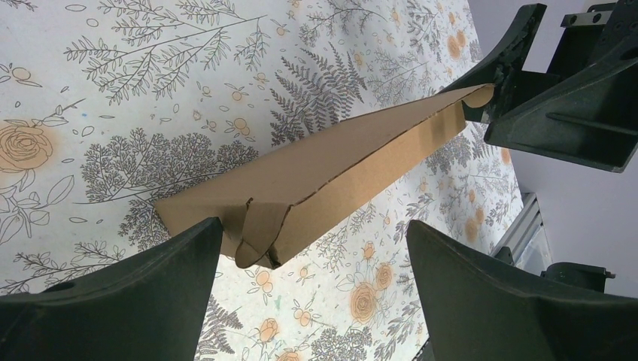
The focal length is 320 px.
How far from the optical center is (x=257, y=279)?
271 mm

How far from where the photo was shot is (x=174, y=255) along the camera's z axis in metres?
0.099

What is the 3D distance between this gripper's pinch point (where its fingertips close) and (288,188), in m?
0.022

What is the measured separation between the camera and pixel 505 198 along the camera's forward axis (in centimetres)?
61.2

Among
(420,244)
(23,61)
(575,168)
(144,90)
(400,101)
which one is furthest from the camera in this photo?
(575,168)

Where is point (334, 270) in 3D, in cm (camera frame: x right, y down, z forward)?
(1.4, 8.7, 32.5)

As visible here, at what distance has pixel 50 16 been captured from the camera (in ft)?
0.657

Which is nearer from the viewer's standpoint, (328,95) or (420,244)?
(420,244)

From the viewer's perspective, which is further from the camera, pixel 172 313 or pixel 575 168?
pixel 575 168

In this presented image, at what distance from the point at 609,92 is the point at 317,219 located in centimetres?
18.3

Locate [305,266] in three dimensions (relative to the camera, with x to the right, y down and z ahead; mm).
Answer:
(-14, 78, 304)

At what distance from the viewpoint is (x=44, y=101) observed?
194 millimetres

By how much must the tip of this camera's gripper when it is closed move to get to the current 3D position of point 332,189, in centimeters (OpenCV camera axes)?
(0.8, -1.6, -0.1)

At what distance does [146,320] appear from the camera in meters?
0.084

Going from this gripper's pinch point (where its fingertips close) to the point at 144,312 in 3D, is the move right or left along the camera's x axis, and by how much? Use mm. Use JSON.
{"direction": "left", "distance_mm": 43}

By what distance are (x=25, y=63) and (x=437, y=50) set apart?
0.498m

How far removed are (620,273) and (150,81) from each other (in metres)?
0.896

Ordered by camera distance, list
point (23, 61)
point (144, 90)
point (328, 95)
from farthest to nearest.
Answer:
point (328, 95) > point (144, 90) > point (23, 61)

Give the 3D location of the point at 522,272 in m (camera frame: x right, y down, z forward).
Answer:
(0.054, 0.024, 0.086)

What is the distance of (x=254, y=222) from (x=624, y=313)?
119 mm

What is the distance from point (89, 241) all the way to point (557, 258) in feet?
2.892

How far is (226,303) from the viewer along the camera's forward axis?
9.91 inches

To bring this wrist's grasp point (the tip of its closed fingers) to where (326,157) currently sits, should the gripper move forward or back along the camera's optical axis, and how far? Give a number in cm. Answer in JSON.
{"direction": "forward", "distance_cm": 4.5}

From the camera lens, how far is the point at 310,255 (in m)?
0.309

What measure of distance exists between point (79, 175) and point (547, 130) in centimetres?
28.9

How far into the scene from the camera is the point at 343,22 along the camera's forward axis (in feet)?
1.222

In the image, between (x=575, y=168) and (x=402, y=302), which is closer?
(x=402, y=302)
